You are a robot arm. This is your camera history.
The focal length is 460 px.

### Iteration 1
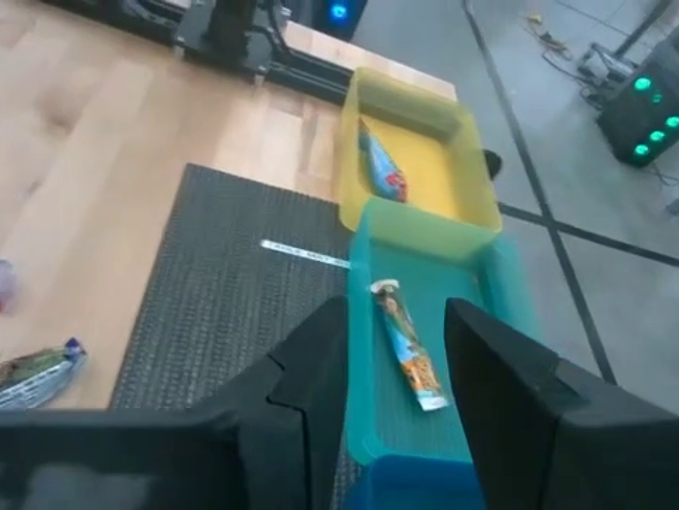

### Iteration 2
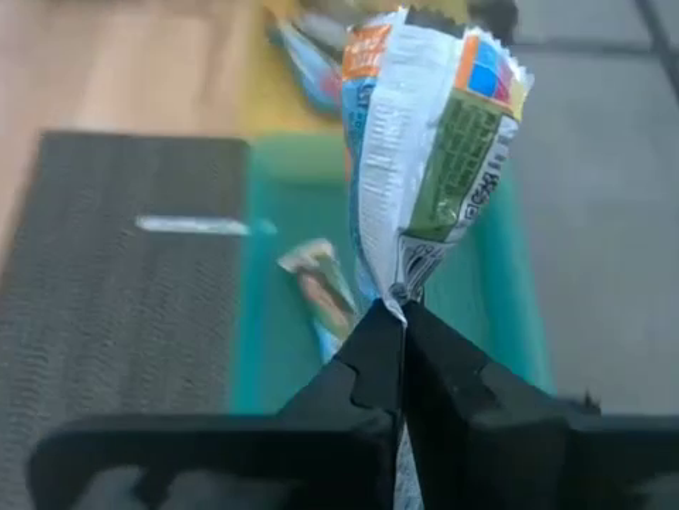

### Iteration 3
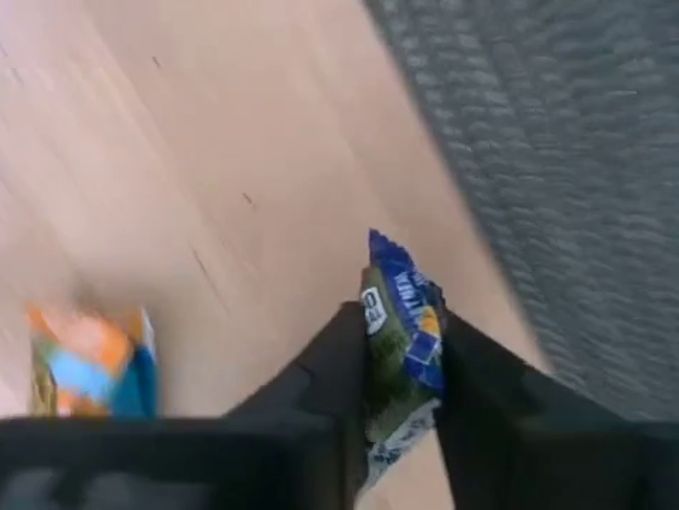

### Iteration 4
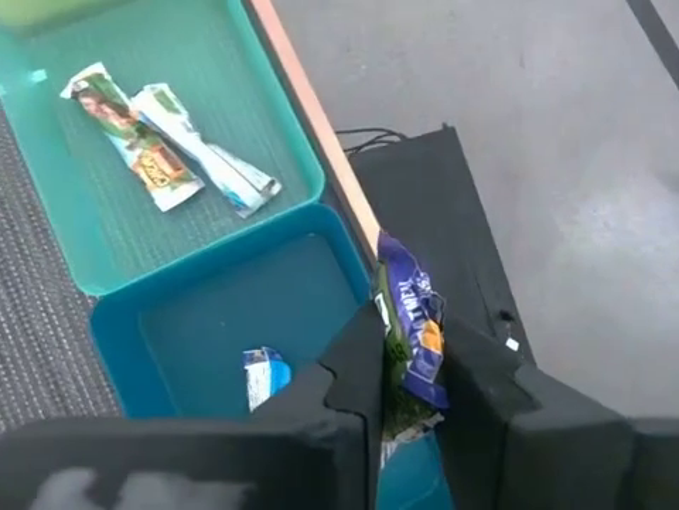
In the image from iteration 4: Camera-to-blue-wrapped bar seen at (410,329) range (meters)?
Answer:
0.09
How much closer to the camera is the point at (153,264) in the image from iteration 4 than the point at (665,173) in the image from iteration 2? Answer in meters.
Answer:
1.07
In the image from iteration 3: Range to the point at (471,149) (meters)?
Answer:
0.12
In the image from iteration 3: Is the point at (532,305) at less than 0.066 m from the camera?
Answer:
Nope
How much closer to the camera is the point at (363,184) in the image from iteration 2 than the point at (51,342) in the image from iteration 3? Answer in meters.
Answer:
0.04
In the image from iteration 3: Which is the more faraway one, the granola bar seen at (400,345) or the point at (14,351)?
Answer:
point at (14,351)
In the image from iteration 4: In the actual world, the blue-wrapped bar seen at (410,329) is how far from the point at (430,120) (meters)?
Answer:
1.26
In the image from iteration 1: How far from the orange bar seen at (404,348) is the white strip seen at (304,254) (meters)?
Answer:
0.14
